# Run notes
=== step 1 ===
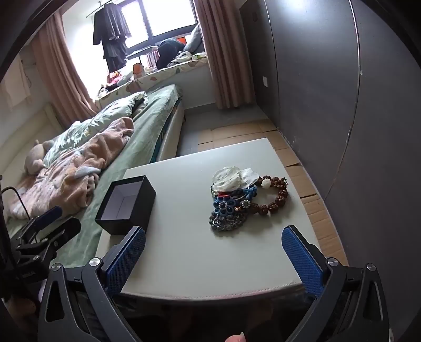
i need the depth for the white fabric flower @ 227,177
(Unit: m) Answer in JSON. {"estimate_m": 0.312}
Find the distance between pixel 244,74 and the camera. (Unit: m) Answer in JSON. {"estimate_m": 1.356}
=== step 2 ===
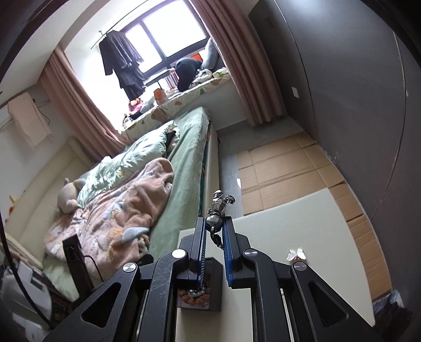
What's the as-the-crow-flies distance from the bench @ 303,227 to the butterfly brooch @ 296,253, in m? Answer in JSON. {"estimate_m": 0.064}
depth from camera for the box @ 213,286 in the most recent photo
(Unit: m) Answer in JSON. {"estimate_m": 0.261}
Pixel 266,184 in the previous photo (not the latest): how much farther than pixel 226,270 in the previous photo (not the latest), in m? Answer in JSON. {"estimate_m": 0.066}
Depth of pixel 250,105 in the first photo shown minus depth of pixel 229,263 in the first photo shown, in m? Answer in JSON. {"estimate_m": 1.442}
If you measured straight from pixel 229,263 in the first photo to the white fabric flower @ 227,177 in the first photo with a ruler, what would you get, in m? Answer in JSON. {"estimate_m": 0.158}
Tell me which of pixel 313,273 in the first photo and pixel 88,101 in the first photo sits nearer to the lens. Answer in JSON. {"estimate": "pixel 313,273 in the first photo"}
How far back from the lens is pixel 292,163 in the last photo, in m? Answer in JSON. {"estimate_m": 1.046}
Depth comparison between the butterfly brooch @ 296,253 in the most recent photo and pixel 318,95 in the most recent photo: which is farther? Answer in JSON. {"estimate": "pixel 318,95 in the most recent photo"}
